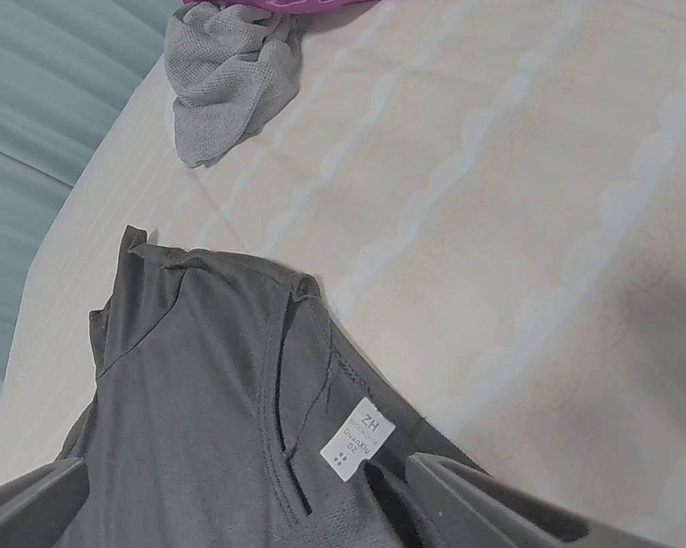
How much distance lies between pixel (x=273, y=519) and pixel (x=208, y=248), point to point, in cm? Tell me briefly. Somewhere around 20.4 cm.
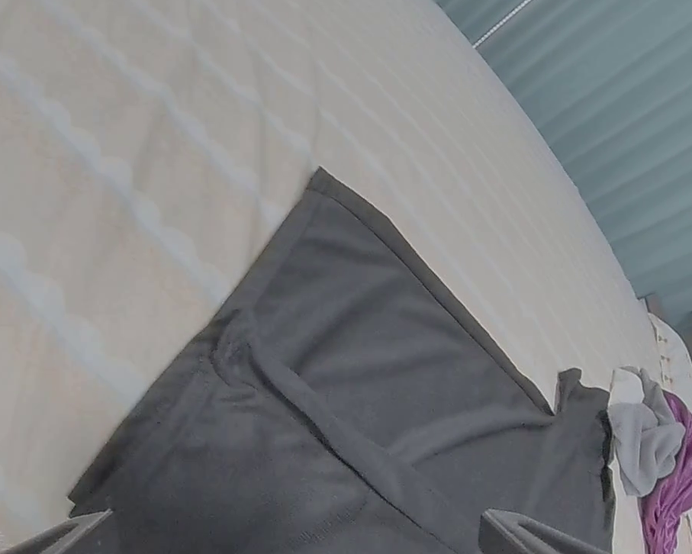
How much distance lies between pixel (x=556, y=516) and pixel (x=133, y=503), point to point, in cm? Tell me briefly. Somewhere around 43.1 cm.
